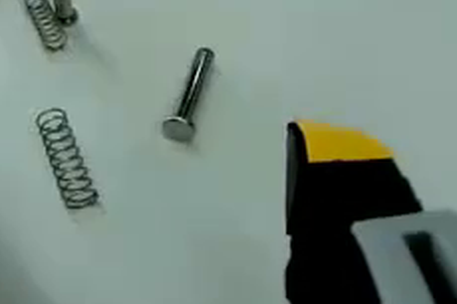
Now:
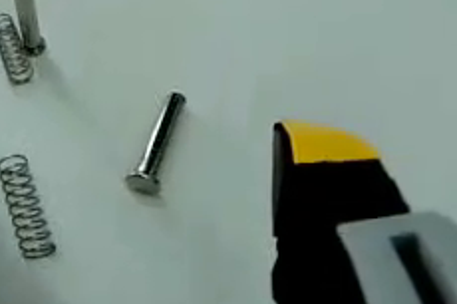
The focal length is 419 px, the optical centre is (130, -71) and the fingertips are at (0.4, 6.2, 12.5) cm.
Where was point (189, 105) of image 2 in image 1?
[216, 61]
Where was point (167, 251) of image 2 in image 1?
[199, 196]
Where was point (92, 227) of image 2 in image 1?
[130, 175]
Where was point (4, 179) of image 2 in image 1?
[43, 134]
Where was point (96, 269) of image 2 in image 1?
[133, 218]
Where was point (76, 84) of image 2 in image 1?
[107, 49]
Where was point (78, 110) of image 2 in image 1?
[111, 71]
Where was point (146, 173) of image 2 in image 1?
[182, 118]
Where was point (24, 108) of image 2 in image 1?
[58, 72]
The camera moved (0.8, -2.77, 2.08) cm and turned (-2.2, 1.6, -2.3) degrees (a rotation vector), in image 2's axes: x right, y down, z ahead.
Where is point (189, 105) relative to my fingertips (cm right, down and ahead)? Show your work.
Match in image 1: (216, 61)
Lens distortion: too large to triangulate
Depth by eye ≈ 21.9 cm
Right of the camera ≈ 3.3 cm
Down from the camera ≈ 9.9 cm
From the fingertips = (right, down, depth) - fingertips = (3.3, 9.9, 21.9) - (0.4, 6.2, 12.5) = (2.9, 3.7, 9.4) cm
Between the fingers? no
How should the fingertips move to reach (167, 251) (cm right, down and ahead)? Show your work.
Match in image 1: (199, 196)
Lens distortion: too large to triangulate
Depth by eye ≈ 14.5 cm
Right of the camera ≈ 1.6 cm
Down from the camera ≈ 14.3 cm
From the fingertips = (right, down, depth) - fingertips = (1.6, 14.3, 14.5) - (0.4, 6.2, 12.5) = (1.2, 8.1, 2.0) cm
Between the fingers? no
